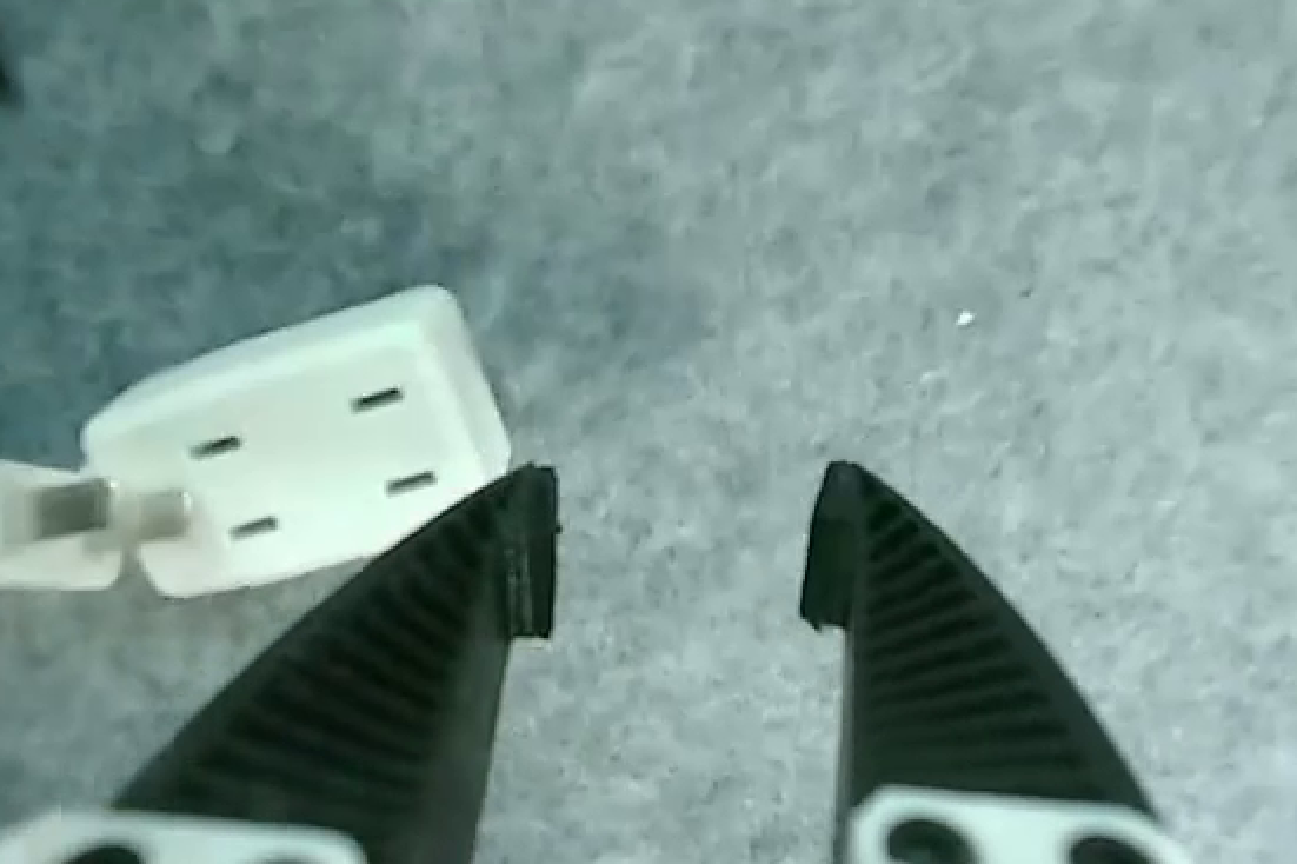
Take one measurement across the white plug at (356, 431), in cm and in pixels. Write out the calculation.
Actual span ~ 4.0 cm
Edges: (178, 491), (488, 388)
Span in the image = sqrt((488 - 178)**2 + (491 - 388)**2) = 327 px
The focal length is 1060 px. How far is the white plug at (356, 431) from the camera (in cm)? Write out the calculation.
Distance = focal length * actual span / span in the image = 1060 * 4.0 / 327 = 13.0 cm
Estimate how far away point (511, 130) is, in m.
0.14
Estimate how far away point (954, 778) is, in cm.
8.1
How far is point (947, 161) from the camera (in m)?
0.14
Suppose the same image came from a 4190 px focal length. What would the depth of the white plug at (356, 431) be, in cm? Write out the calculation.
Distance = focal length * actual span / span in the image = 4190 * 4.0 / 327 = 51.3 cm
